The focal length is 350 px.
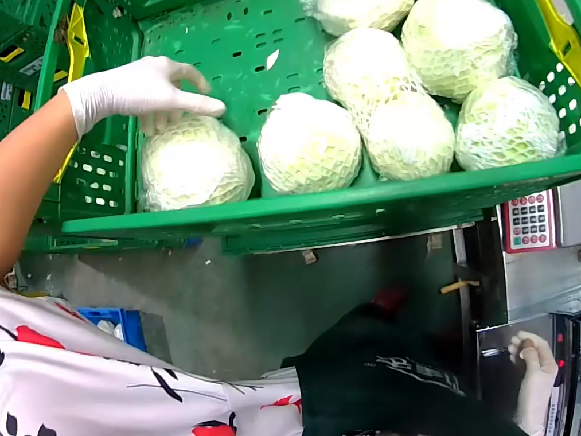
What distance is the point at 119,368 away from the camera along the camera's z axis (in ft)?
0.711

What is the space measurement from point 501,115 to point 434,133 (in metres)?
0.072

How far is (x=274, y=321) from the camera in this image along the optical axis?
4.929 ft

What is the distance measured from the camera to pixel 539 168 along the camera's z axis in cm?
19.9

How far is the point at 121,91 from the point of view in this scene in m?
0.271

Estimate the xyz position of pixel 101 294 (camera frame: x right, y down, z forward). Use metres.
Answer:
(-0.980, 0.426, 1.640)

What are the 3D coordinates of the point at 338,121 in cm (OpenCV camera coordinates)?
(5.1, -9.9, 35.7)

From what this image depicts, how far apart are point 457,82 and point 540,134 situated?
10.9 cm

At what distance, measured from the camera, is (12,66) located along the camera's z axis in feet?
2.722

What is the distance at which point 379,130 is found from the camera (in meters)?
0.342

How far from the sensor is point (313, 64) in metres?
0.460

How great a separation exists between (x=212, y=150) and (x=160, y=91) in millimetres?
95

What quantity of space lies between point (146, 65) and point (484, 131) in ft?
1.085

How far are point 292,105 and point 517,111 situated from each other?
23.4cm

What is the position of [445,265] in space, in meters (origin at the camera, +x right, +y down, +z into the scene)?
(0.599, 0.195, 1.272)

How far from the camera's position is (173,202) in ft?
1.187

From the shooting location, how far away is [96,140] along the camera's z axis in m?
0.444

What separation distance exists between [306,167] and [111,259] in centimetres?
163.0
